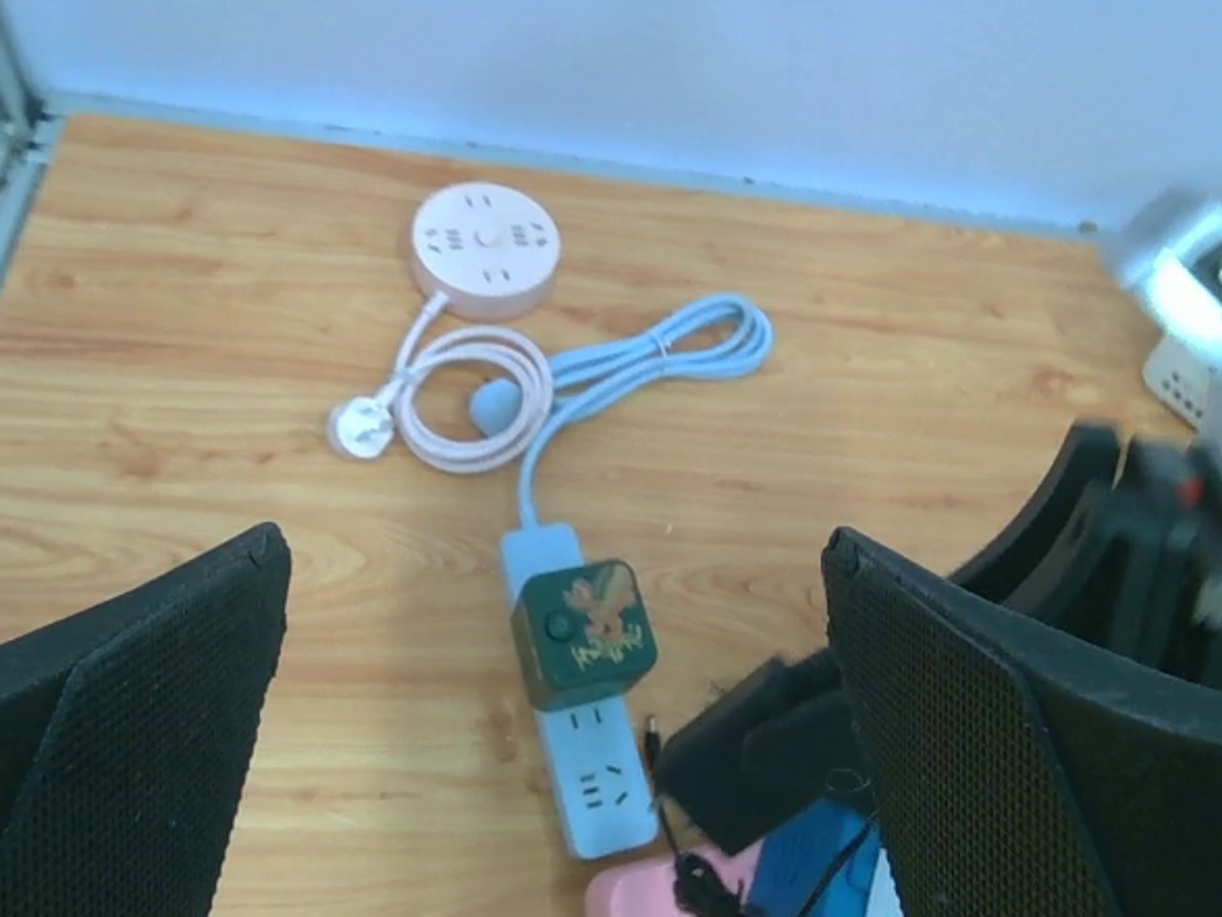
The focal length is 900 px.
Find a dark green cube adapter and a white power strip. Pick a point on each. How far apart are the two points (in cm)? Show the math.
Dark green cube adapter: at (585, 635), depth ≈ 42.1 cm
White power strip: at (595, 772), depth ≈ 44.9 cm
Difference in the image plane ≈ 7.6 cm
Depth difference = 44.9 − 42.1 = 2.8 cm
Total distance = √(difference in the image plane² + depth difference²) = √(7.6² + 2.8²) = 8.1 cm
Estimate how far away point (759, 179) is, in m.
0.737
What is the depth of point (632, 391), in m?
0.603
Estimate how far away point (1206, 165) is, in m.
0.732
